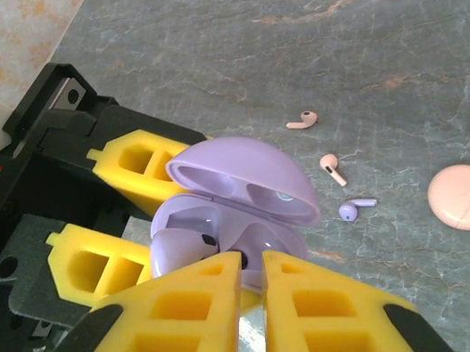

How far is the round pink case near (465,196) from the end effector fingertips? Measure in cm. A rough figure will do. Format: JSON {"answer_cm": 23}
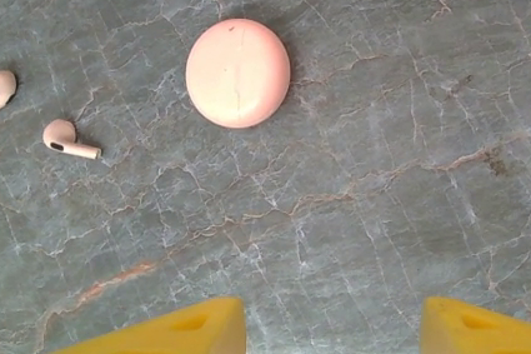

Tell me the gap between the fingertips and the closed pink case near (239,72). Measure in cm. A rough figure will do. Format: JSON {"answer_cm": 14}
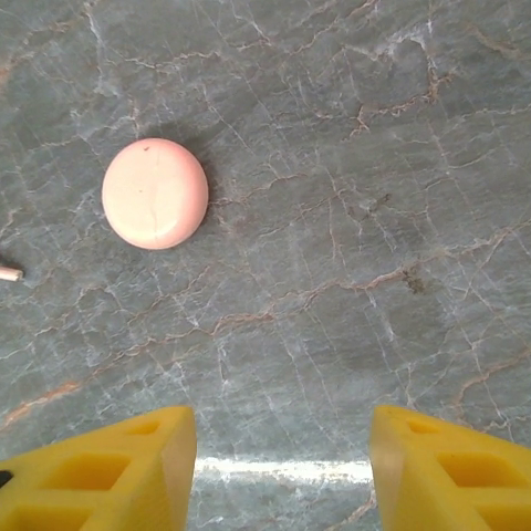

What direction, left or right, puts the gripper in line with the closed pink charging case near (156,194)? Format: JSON {"answer": "left"}
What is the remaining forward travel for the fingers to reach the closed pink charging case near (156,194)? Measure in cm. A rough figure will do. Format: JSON {"answer_cm": 11}
